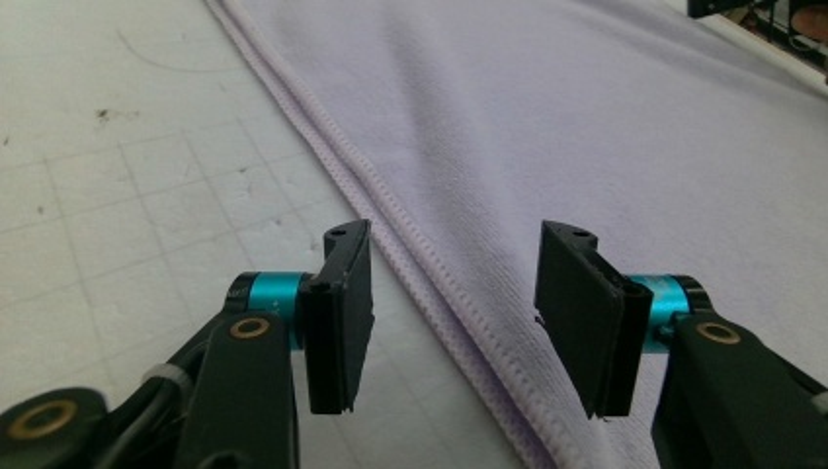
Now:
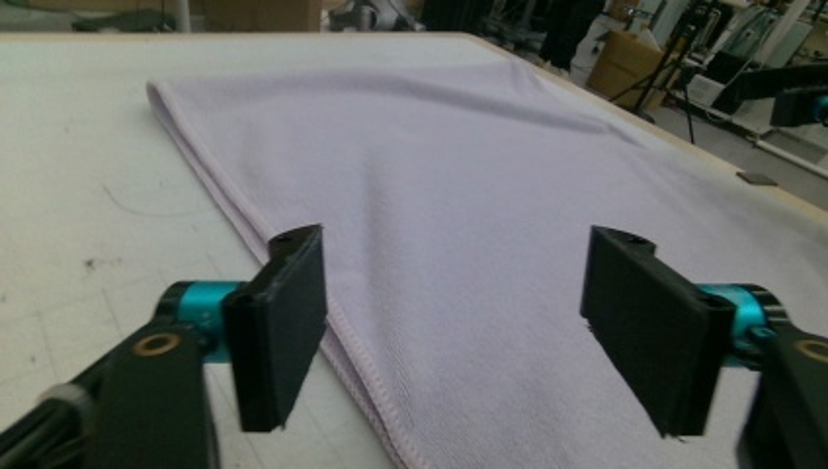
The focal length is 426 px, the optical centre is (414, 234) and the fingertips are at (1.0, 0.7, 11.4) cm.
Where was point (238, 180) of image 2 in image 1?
[272, 36]
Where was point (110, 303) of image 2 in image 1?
[126, 159]
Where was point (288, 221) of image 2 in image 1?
[330, 84]
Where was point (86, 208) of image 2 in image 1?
[99, 53]
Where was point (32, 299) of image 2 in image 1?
[38, 146]
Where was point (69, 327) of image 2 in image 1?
[80, 180]
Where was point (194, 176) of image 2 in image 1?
[221, 31]
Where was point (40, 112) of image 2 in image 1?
out of view
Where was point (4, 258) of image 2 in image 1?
[7, 98]
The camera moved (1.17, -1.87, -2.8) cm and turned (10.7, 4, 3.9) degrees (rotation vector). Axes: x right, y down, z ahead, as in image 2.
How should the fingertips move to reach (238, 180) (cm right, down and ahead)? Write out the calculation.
In image 1: (272, 36)
Lens distortion: small
With the camera's turn undone = (272, 36) rotated by (-10.7, -4, -3.9) degrees = (238, 133)
Disparity in y = 133 - 180 = -47 px
Pixels from centre = 133 - 234 = -101 px
Depth = (focal length * move down - pixels from centre * move ahead) / disparity = (426 * (-1.87) - (-101) * (-2.8)) / (-47) = (-796.62 - 282.8) / (-47) = -1079.42 / (-47) = 23.0 cm
Right of the camera = (x - centre x) * depth / focal length = (238 - 414) * 23.0 / 426 = -9.5 cm
Down from the camera = (y - centre y) * depth / focal length = (180 - 234) * 23.0 / 426 = -2.9 cm
Offset = (right, down, depth) - fingertips = (-9.5, -2.9, 23.0) - (1.0, 0.7, 11.4) = (-10.5, -3.6, 11.6) cm
Between the fingers? no
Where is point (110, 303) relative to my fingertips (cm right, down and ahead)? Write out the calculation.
In image 1: (126, 159)
Lens distortion: small
With the camera's turn undone = (126, 159) rotated by (-10.7, -4, -3.9) degrees = (82, 259)
Disparity in y = 259 - 303 = -44 px
Pixels from centre = 259 - 234 = 25 px
Depth = (focal length * move down - pixels from centre * move ahead) / disparity = (426 * (-1.87) - 25 * (-2.8)) / (-44) = (-796.62 - (-70)) / (-44) = -726.62 / (-44) = 16.5 cm
Right of the camera = (x - centre x) * depth / focal length = (110 - 414) * 16.5 / 426 = -11.8 cm
Down from the camera = (y - centre y) * depth / focal length = (303 - 234) * 16.5 / 426 = 2.7 cm
Offset = (right, down, depth) - fingertips = (-11.8, 2.7, 16.5) - (1.0, 0.7, 11.4) = (-12.8, 2.0, 5.1) cm
Between the fingers? no
